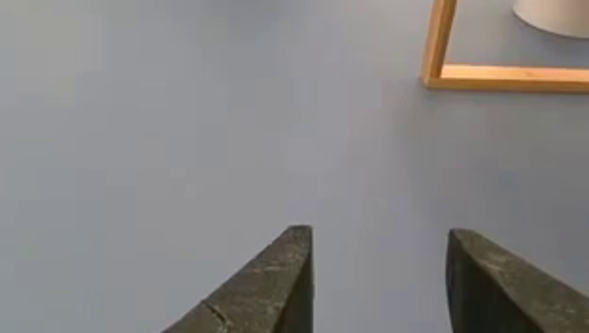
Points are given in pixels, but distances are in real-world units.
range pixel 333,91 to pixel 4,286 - 23.1 cm
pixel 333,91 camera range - 40.7 cm
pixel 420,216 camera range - 30.9 cm
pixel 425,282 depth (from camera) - 27.4 cm
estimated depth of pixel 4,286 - 25.8 cm
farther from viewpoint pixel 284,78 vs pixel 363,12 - pixel 363,12
